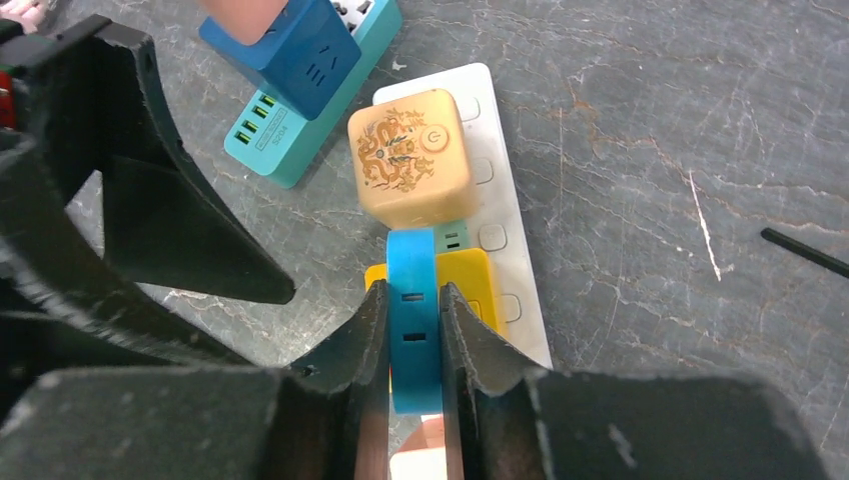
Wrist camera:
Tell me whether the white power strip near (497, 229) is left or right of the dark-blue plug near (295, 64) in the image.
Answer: Right.
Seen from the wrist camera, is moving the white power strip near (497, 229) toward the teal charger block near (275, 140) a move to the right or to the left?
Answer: Left.
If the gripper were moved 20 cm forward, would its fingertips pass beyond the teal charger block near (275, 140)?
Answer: Yep.
